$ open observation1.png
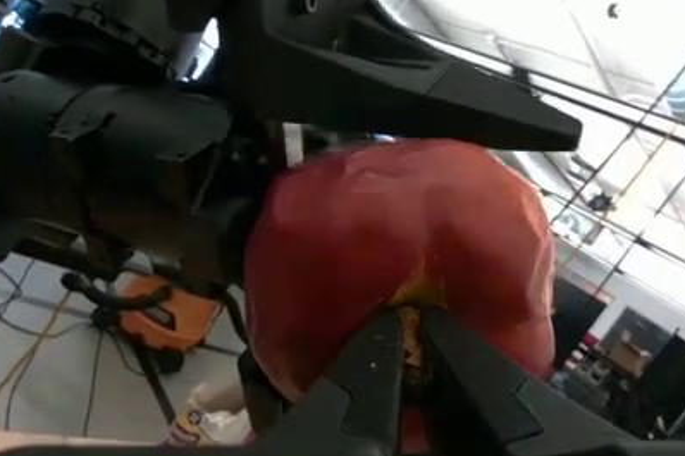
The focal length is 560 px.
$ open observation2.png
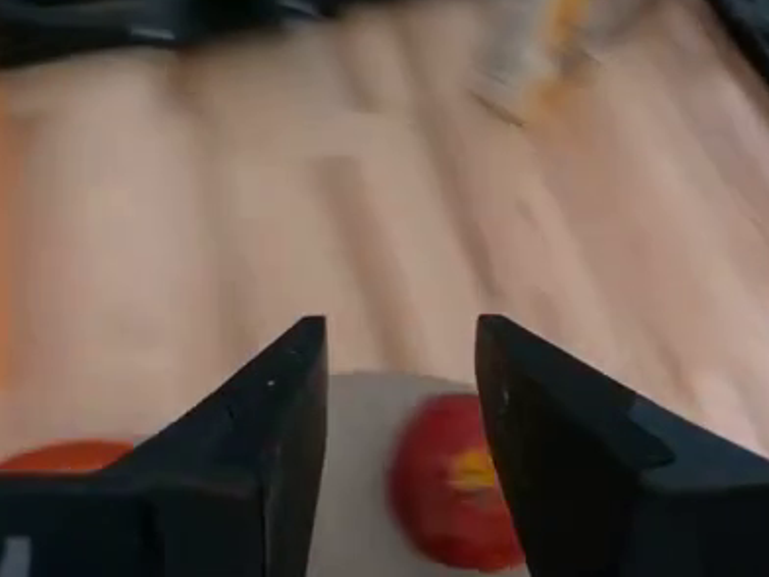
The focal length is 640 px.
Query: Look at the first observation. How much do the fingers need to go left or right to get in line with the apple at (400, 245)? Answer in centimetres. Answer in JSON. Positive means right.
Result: {"right_cm": -0.3}
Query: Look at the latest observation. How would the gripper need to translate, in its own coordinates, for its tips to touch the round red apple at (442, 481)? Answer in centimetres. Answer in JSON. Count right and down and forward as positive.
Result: {"right_cm": 2.6, "down_cm": 12.5, "forward_cm": 10.4}
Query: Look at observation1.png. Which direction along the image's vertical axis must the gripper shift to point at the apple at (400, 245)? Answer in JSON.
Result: {"answer": "up"}
